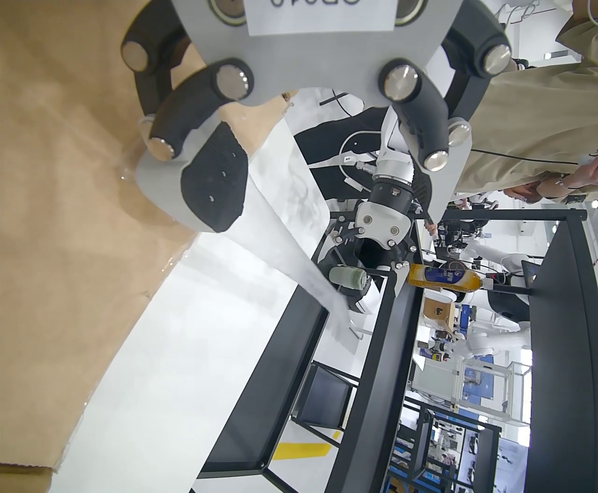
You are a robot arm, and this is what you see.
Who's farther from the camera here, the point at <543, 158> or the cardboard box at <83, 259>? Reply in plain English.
When the point at <543, 158> and the cardboard box at <83, 259> are compared by camera distance, the farther is the point at <543, 158>.
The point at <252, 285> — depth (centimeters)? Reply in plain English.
The depth of the point at <252, 285> is 36 centimetres.
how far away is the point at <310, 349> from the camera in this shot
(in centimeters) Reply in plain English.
Seen from the camera, the point at <310, 349> lies at a depth of 82 centimetres.
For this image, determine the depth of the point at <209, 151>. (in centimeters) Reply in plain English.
Measured from the camera, the point at <209, 151> is 8 centimetres away.
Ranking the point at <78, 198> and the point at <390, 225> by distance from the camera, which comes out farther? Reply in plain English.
Comparing the point at <390, 225> and the point at <78, 198>, the more distant object is the point at <390, 225>.
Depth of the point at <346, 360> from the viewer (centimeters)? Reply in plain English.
The point at <346, 360> lies at roughly 188 centimetres from the camera.
